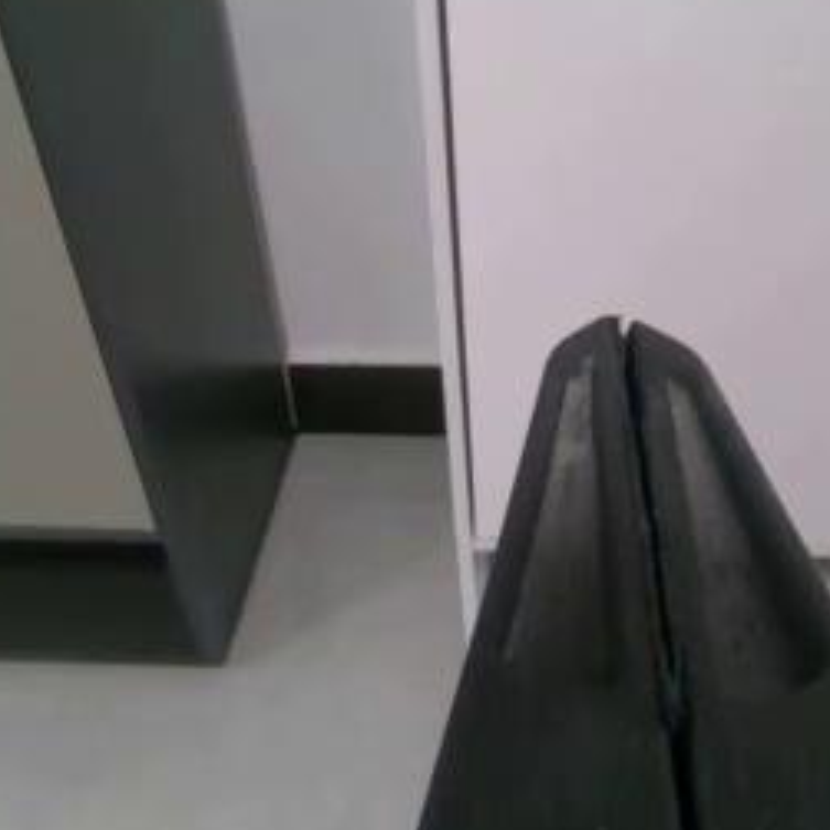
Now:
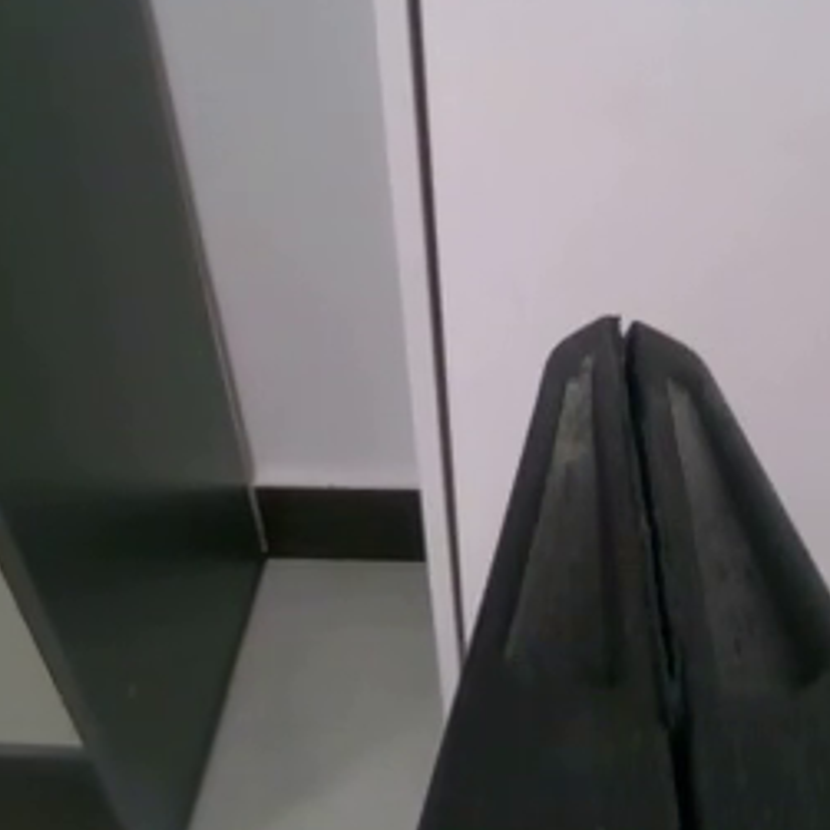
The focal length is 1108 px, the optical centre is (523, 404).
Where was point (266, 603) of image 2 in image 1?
[296, 470]
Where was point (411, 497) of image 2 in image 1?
[433, 373]
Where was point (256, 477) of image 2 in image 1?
[289, 356]
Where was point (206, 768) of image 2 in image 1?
[250, 591]
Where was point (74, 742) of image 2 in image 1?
[152, 526]
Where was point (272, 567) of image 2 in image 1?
[302, 441]
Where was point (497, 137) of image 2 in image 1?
out of view
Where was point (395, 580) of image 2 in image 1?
[409, 448]
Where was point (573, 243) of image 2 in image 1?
[553, 68]
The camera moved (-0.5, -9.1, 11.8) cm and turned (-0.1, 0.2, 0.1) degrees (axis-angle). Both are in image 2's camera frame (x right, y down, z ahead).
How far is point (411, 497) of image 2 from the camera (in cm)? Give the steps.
Same point in image 1: (433, 373)
Lens distortion: small
Without the rotation = (433, 373) rotated by (0.1, -0.2, -0.1) degrees = (429, 371)
Shift in y = 371 - 497 = -126 px
Pixels from centre = 371 - 404 = -33 px
Depth = (focal length * move down - pixels from centre * move ahead) / shift = (1108 * (-9.1) - (-33) * 11.8) / (-126) = (-10082.8 - (-389.4)) / (-126) = -9693.4 / (-126) = 76.9 cm
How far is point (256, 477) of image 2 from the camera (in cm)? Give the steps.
Same point in image 1: (289, 356)
Lens distortion: small
Without the rotation = (289, 356) rotated by (0.1, -0.2, -0.1) degrees = (285, 354)
Shift in y = 354 - 477 = -123 px
Pixels from centre = 354 - 404 = -50 px
Depth = (focal length * move down - pixels from centre * move ahead) / shift = (1108 * (-9.1) - (-50) * 11.8) / (-123) = (-10082.8 - (-590)) / (-123) = -9492.8 / (-123) = 77.2 cm
